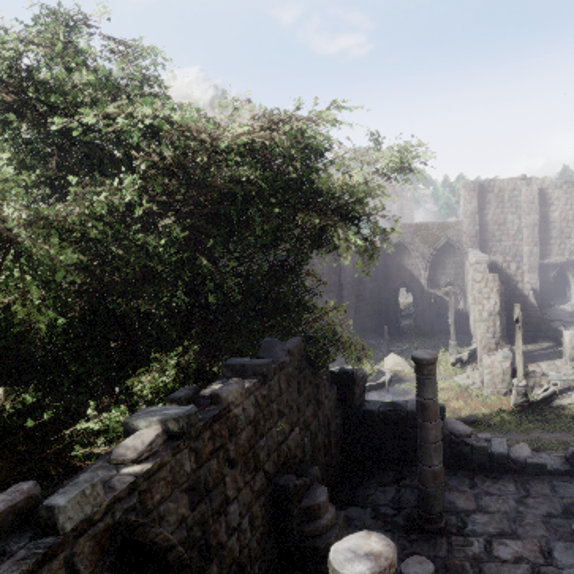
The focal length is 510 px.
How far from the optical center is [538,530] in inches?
433

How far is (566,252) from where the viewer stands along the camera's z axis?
39.9 m

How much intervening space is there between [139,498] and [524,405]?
2073 centimetres

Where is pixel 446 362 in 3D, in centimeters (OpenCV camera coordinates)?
(1019, 479, 3124)

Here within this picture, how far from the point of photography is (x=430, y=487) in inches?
448

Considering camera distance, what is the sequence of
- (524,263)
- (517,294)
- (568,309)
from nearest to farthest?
(517,294)
(568,309)
(524,263)

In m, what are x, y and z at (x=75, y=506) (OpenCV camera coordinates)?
(-1.78, 1.89, 4.96)

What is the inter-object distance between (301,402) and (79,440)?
162 inches

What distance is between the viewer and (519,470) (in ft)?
43.7

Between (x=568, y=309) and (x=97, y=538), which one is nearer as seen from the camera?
(x=97, y=538)

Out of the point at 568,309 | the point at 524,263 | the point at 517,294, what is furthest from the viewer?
the point at 524,263

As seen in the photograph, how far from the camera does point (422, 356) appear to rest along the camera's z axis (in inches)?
435

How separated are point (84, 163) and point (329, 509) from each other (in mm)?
8140

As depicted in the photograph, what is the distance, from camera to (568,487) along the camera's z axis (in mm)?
12398

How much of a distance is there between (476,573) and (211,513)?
245 inches

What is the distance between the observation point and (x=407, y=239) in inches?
1704

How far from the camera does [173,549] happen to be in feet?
20.6

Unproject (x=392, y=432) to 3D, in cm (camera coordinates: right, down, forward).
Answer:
(306, 407, 1433)

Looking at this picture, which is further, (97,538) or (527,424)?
(527,424)

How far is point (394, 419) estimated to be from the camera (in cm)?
1426

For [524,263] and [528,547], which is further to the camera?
[524,263]

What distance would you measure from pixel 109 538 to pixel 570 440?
60.9 ft

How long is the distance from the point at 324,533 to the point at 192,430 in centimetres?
405
